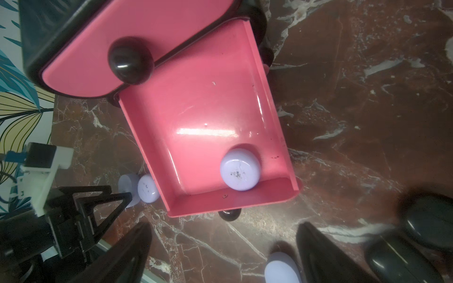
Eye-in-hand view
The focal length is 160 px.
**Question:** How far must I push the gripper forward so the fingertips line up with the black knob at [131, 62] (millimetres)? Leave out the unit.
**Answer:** 60

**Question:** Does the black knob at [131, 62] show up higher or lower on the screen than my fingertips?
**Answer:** higher

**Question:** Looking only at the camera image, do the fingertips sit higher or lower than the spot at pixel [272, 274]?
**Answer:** higher

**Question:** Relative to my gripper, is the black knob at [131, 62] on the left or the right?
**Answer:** left

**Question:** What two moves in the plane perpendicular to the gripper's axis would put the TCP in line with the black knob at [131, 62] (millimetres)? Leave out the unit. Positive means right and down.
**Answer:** [-65, -83]

